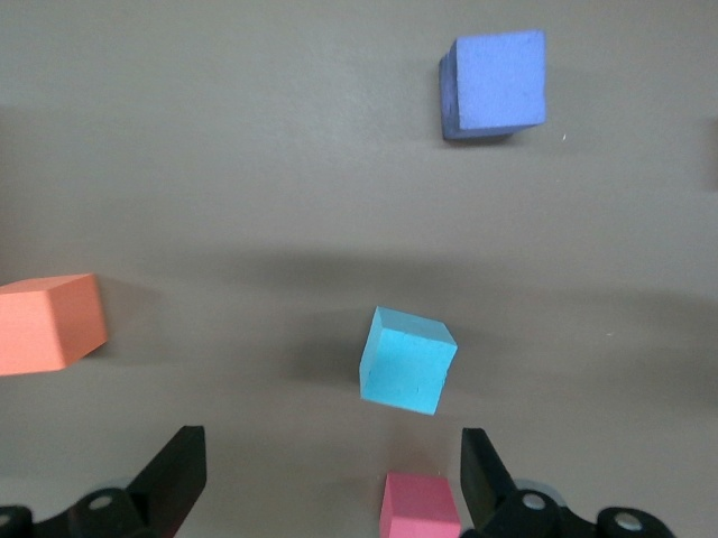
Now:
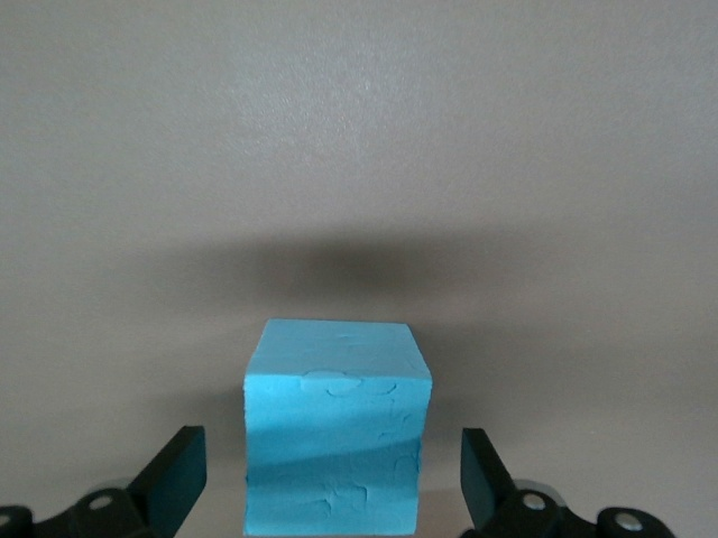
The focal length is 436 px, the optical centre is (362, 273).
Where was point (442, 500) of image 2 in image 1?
[439, 419]
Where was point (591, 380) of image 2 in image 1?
[530, 370]
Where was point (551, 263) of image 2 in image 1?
[521, 305]
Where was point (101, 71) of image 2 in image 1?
[329, 172]
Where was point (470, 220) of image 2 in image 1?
[485, 276]
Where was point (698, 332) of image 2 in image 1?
[589, 356]
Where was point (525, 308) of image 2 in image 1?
[503, 325]
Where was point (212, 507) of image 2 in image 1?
[319, 396]
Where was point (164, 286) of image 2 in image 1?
[329, 277]
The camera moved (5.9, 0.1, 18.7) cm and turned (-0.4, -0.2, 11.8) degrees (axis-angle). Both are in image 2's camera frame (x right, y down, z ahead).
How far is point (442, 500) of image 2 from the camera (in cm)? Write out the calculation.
Match in image 1: (439, 419)
Lens distortion: small
Without the rotation = (439, 419) rotated by (0.4, 0.2, -11.8) degrees = (468, 397)
Parallax in y = 397 - 500 = -103 px
Pixels from centre = 397 - 273 = 124 px
Depth = (focal length * move down - pixels from centre * move ahead) / parallax = (436 * 0.1 - 124 * 18.7) / (-103) = (43.6 - 2318.8) / (-103) = -2275.2 / (-103) = 22.1 cm
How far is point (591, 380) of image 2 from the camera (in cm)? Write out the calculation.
Match in image 1: (530, 370)
Lens distortion: small
Without the rotation = (530, 370) rotated by (0.4, 0.2, -11.8) degrees = (548, 330)
Parallax in y = 330 - 380 = -50 px
Pixels from centre = 330 - 273 = 57 px
Depth = (focal length * move down - pixels from centre * move ahead) / parallax = (436 * 0.1 - 57 * 18.7) / (-50) = (43.6 - 1065.9) / (-50) = -1022.3 / (-50) = 20.4 cm
